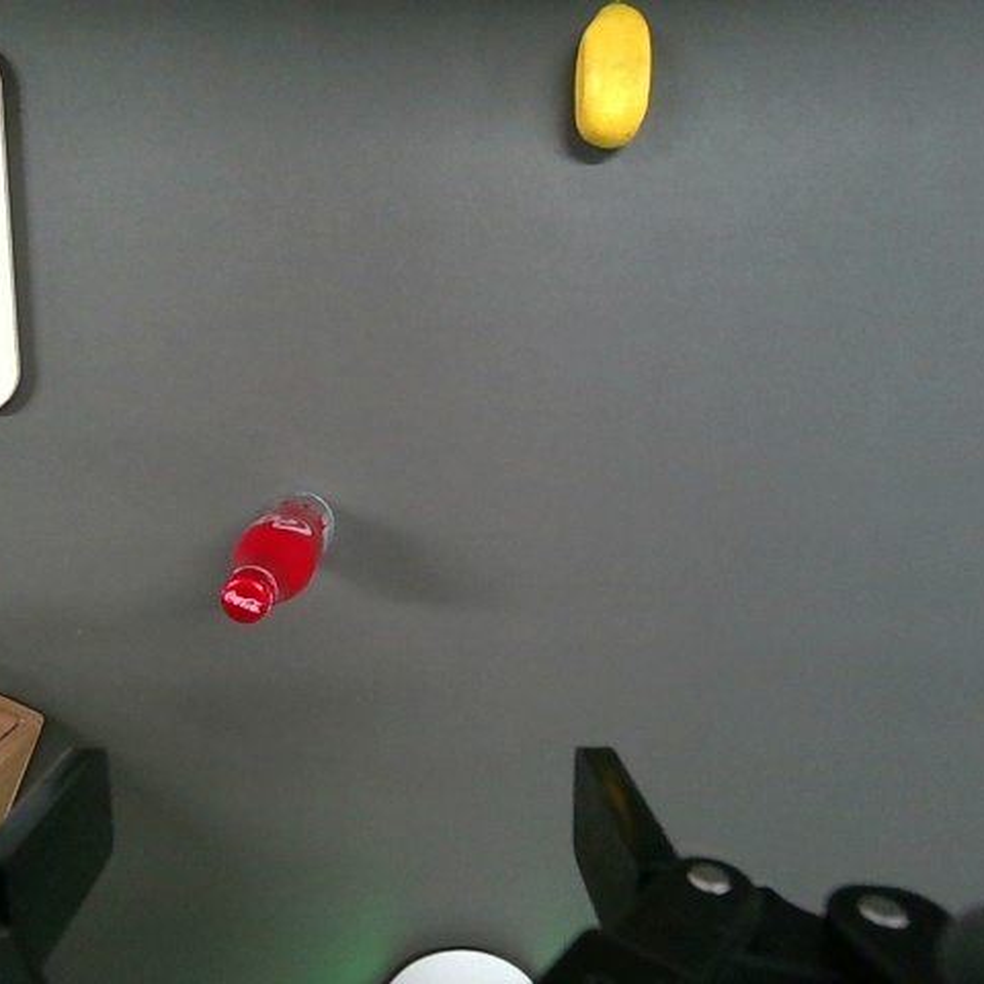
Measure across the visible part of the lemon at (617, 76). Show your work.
Real size ≈ 5.1 cm
Endpoints: (572, 76), (652, 76)
Size in the image = 652 − 572 = 80 px
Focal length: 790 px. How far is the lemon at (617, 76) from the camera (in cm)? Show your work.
Depth = focal length × real size / size in the image = 790 × 5.1 / 80 = 50.4 cm
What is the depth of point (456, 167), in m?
0.57
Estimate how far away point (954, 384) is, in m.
0.58
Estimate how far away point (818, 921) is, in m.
0.10
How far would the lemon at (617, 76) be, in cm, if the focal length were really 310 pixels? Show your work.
Depth = focal length × real size / size in the image = 310 × 5.1 / 80 = 19.8 cm
